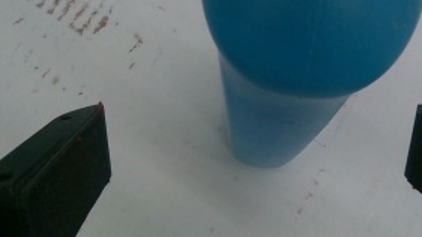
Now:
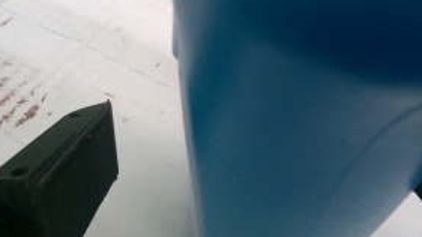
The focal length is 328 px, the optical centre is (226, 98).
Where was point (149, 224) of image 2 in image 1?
[195, 110]
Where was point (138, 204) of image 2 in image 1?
[187, 96]
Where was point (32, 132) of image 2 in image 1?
[106, 39]
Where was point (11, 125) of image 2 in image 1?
[90, 32]
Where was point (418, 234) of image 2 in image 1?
[391, 130]
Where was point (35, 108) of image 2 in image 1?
[105, 19]
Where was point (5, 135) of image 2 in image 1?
[87, 40]
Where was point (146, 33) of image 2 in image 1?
out of view
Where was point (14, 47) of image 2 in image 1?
out of view
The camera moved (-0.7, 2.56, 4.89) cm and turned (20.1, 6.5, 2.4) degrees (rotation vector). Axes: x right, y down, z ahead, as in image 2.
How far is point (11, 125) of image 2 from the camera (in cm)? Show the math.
Match in image 1: (90, 32)
Lens distortion: small
Without the rotation = (90, 32) rotated by (-20.1, -6.5, -2.4) degrees = (44, 155)
Disparity in x = 44 - 11 = 33 px
Pixels from centre = 44 - 226 = -182 px
Depth = (focal length × move right - pixels from centre × move ahead) / disparity = (328 × (-0.7) - (-182) × 4.89) / 33 = (-229.6 - (-889.98)) / 33 = 660.38 / 33 = 20.0 cm
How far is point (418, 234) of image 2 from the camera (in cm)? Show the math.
Match in image 1: (391, 130)
Lens distortion: small
Without the rotation = (391, 130) rotated by (-20.1, -6.5, -2.4) degrees = (363, 244)
Disparity in x = 363 - 418 = -55 px
Pixels from centre = 363 - 226 = 137 px
Depth = (focal length × move right - pixels from centre × move ahead) / disparity = (328 × (-0.7) - 137 × 4.89) / (-55) = (-229.6 - 669.93) / (-55) = -899.53 / (-55) = 16.4 cm
